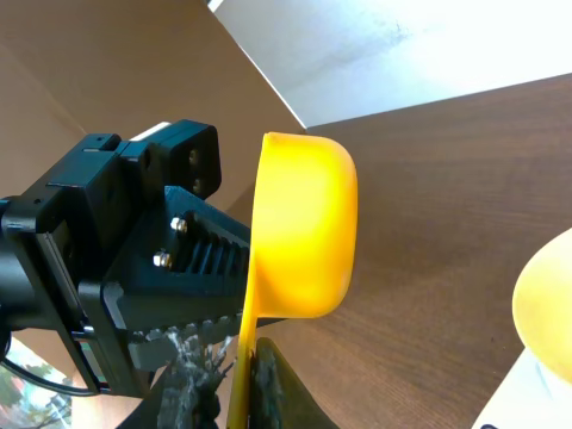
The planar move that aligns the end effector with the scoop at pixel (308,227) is 2.0cm to the right and 2.5cm up.
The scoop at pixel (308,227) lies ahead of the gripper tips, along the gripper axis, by 2.1cm.
